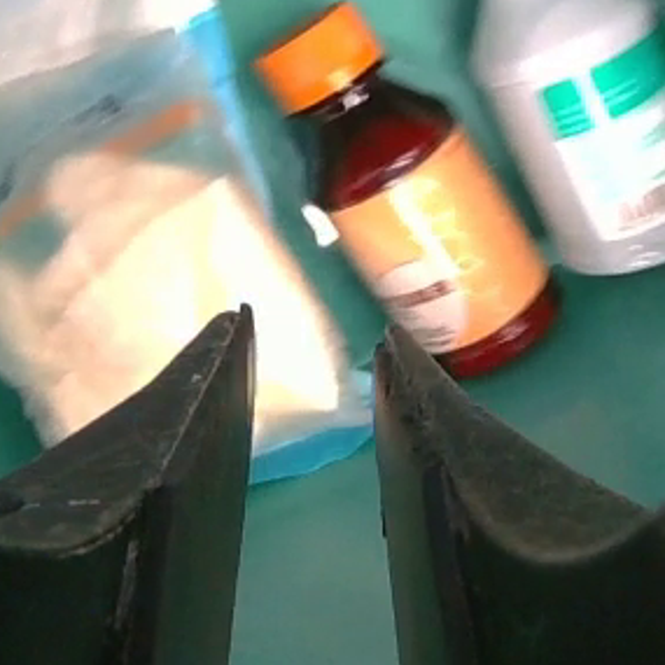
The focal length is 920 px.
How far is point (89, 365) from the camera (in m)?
0.225
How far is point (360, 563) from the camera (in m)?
0.207
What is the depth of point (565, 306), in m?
0.248
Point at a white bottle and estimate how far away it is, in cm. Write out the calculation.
Location: (579, 82)
Endpoints: (498, 116), (658, 39)
Size in pixels = sqrt((658 - 498)**2 + (116 - 39)**2) = 178 px
Real size ~ 4.1 cm
Distance from the camera = focal length * real size / size in pixels = 920 * 4.1 / 178 = 21.2 cm
